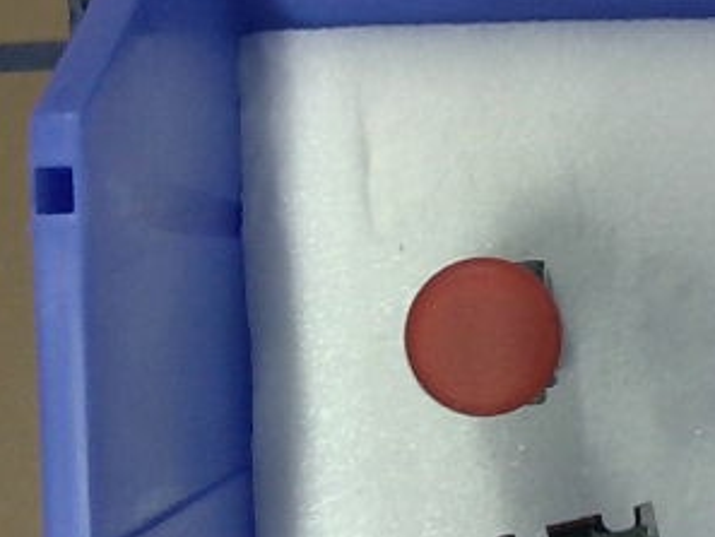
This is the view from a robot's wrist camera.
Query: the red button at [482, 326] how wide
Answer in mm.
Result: ~37mm.
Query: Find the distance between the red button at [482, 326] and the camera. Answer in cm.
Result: ~26.7cm.
